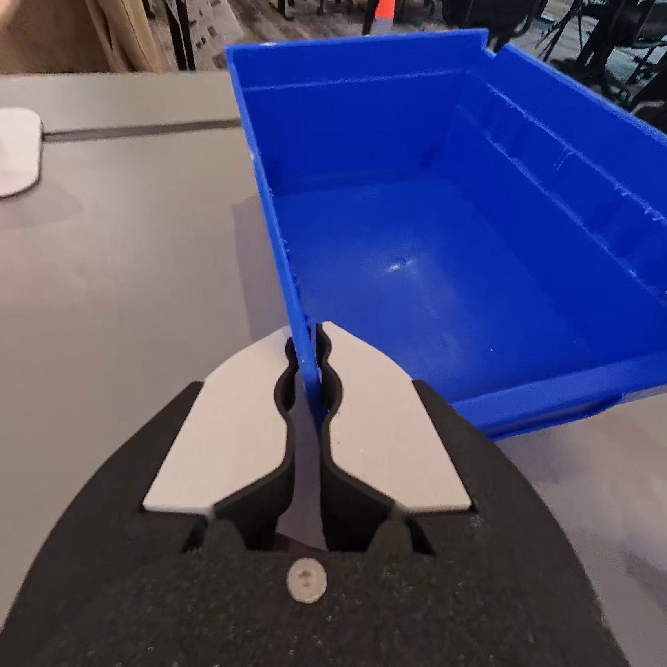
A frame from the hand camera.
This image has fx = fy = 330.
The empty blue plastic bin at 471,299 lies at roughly 0.250 m from the camera.
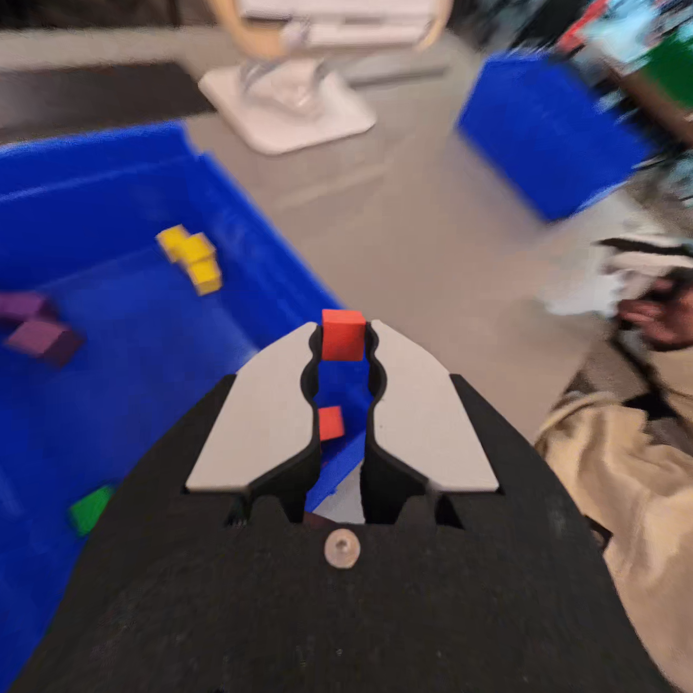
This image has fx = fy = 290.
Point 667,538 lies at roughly 0.339 m from the camera.
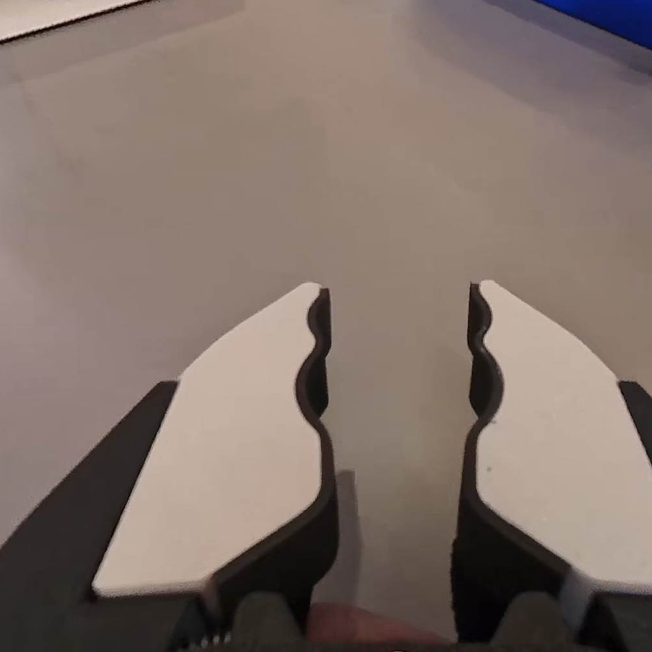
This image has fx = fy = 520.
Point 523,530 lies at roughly 0.064 m from the camera.
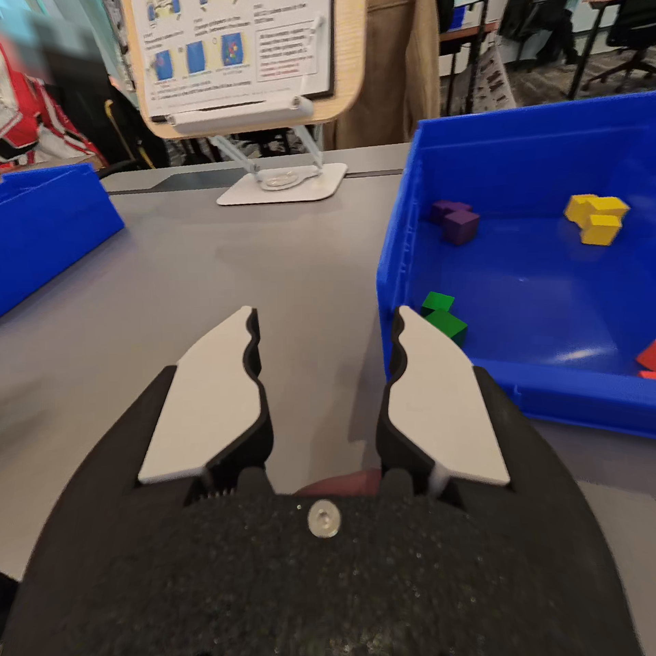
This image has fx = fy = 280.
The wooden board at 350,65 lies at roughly 0.328 m from the camera.
